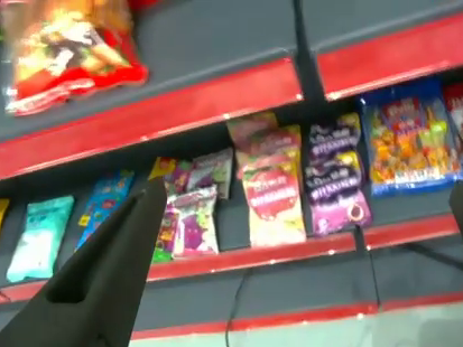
With respect to the snack bag at column 67, row 37, does the bagged snack appear down or up in the frame?

Down

in terms of distance from the camera, is the snack bag at column 67, row 37 farther or closer than the bagged snack?

Closer

camera fixed. does the snack bag at column 67, row 37 move left or right to get centred horizontally?

Right

If we moved the bagged snack instead of the camera, which way sideways would it need to go to be horizontally centred in the photo?

Right

